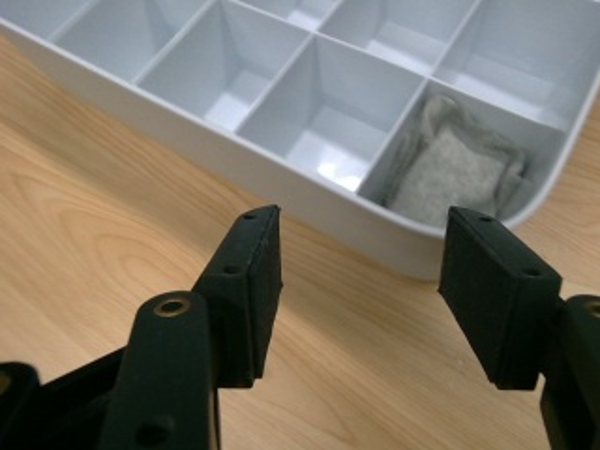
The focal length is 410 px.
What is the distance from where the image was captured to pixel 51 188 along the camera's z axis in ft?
0.838

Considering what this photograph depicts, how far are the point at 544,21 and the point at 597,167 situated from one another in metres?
0.083

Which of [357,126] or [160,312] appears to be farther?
[357,126]

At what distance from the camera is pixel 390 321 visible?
0.195 m

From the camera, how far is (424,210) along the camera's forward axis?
0.171 metres

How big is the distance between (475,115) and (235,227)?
13.7 centimetres

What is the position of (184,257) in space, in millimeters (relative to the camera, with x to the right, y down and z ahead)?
(-62, 18, 224)

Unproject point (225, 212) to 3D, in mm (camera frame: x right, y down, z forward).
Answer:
(-41, -7, 231)

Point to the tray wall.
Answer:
[308, 205]

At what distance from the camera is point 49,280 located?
0.231 m

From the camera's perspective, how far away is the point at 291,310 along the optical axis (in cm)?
20.4

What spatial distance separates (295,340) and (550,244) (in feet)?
0.447

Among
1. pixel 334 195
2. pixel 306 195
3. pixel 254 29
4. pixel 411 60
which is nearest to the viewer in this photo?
pixel 334 195

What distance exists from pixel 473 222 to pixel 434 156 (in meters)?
0.098

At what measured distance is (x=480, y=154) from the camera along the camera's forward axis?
18.3 cm

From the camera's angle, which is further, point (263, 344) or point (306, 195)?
point (306, 195)

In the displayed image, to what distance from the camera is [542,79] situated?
0.765 ft

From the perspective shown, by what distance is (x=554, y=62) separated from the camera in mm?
222
